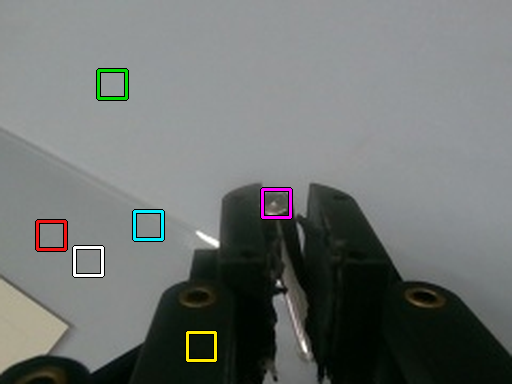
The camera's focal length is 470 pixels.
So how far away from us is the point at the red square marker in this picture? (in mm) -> Approximately 188 millimeters.
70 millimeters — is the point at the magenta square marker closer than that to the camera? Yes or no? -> No.
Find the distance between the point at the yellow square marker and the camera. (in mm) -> Approximately 61 millimeters.
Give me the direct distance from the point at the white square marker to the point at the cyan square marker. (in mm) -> Approximately 26 millimeters.
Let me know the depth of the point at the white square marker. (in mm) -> Approximately 175 millimeters.
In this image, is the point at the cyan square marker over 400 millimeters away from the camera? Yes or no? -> No.
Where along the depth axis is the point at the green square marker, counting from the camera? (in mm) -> Approximately 253 millimeters.
